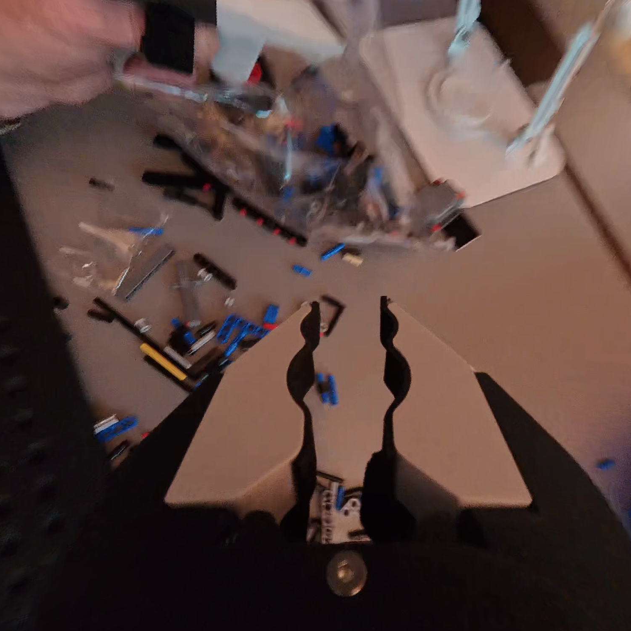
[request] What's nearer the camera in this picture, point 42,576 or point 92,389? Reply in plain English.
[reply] Of point 42,576 and point 92,389, the camera is closer to point 42,576.
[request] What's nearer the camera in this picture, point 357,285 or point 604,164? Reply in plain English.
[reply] Of point 357,285 and point 604,164, the camera is closer to point 357,285.
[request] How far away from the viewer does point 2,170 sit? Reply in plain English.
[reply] Point 2,170 sits 11.3 inches from the camera.
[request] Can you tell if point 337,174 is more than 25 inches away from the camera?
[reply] Nope.
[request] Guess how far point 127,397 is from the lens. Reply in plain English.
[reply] Point 127,397 is at a depth of 10.1 inches.
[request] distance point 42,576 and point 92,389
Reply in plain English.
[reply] The 3D distance between point 42,576 and point 92,389 comes to 4.3 inches.
